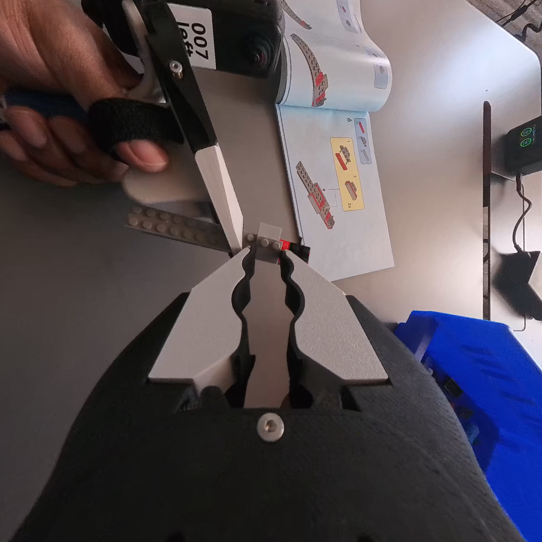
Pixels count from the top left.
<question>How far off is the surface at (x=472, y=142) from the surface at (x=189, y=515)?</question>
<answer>Roughly 52.0 cm in a straight line.</answer>
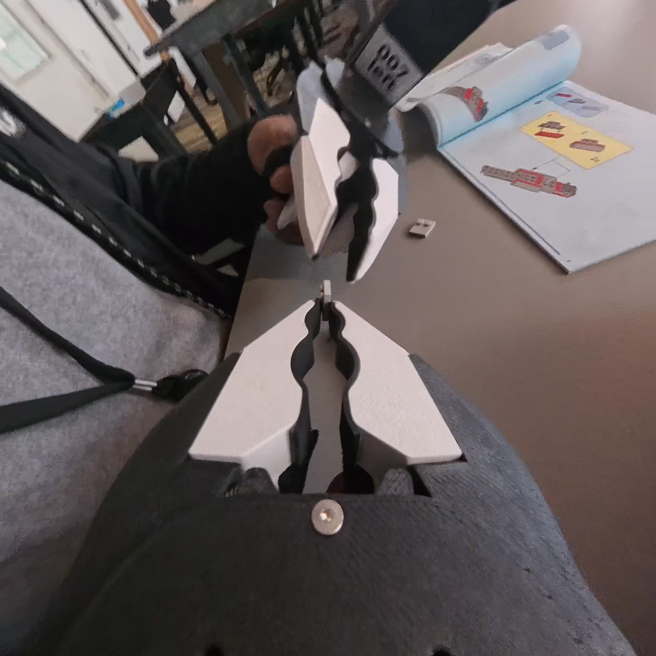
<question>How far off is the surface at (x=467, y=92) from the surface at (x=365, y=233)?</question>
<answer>Roughly 23.5 cm in a straight line.</answer>
